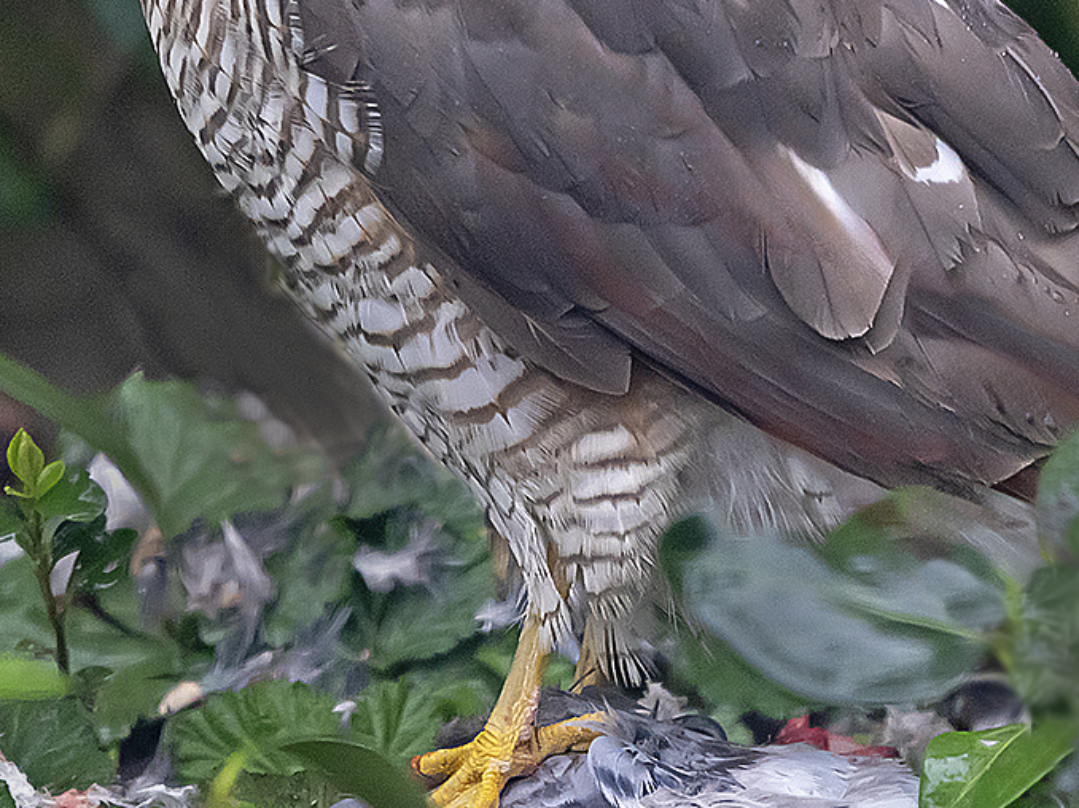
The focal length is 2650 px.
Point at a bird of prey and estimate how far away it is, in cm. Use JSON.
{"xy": [599, 83], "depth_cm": 53.7}
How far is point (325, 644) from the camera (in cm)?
65.1
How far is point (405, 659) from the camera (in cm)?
64.3
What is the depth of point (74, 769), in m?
0.582
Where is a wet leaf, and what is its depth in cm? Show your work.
Position in the image: (837, 614)
Opposite edges: (681, 584), (982, 641)
Apparent span = √((982 − 681)² + (641 − 584)²) = 306 px
Physical span ≈ 5.0 cm
Depth = focal length × physical span ÷ apparent span = 2650 × 5.0 ÷ 306 = 43.3 cm
